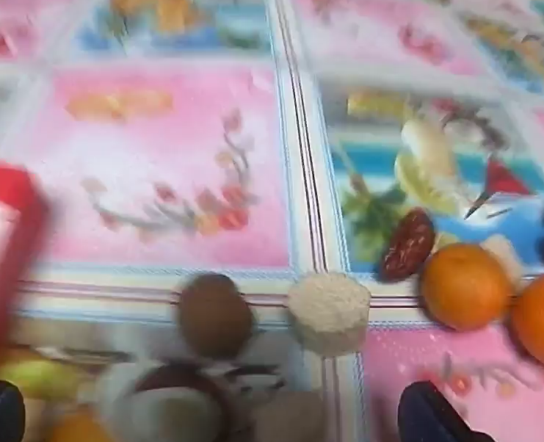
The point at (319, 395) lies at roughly 13.4 centimeters from the camera.
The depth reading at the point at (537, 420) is 13.3 centimeters.
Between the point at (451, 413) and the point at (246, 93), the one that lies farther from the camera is the point at (246, 93).
